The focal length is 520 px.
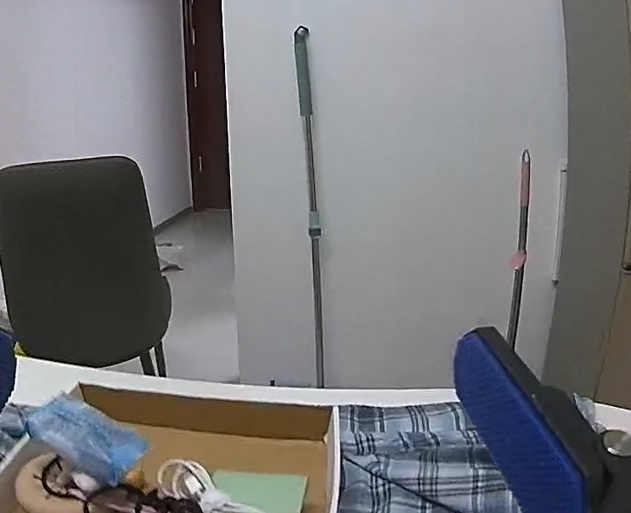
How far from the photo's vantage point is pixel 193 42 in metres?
3.981

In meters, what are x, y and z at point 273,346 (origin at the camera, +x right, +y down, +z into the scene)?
(-0.129, 0.287, 1.638)

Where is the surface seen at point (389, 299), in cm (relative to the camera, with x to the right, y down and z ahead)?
(21.7, 12.7, 152.0)

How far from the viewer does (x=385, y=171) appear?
4.638 ft

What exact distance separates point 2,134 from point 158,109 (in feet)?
5.671

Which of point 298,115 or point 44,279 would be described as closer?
point 44,279

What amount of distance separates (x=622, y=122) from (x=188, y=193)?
3885mm

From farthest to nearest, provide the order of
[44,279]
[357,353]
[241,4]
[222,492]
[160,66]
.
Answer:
1. [160,66]
2. [357,353]
3. [241,4]
4. [44,279]
5. [222,492]

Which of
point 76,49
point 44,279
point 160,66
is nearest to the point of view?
point 44,279

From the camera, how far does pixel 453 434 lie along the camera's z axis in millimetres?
458

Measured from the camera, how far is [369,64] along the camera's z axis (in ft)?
4.371

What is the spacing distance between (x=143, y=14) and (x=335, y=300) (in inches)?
111.13

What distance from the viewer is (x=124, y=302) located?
4.009ft

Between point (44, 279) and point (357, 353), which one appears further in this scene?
point (357, 353)

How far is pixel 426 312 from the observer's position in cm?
151.4

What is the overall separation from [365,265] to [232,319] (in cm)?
121.9

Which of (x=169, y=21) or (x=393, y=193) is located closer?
(x=393, y=193)

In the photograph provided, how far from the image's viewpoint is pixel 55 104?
96.66 inches

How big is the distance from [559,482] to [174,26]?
437.8cm

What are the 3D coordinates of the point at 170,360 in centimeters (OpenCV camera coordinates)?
(-60.8, 45.9, 215.8)

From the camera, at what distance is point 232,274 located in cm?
310.7

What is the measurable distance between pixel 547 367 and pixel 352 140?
2.909 ft

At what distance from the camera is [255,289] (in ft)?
5.198
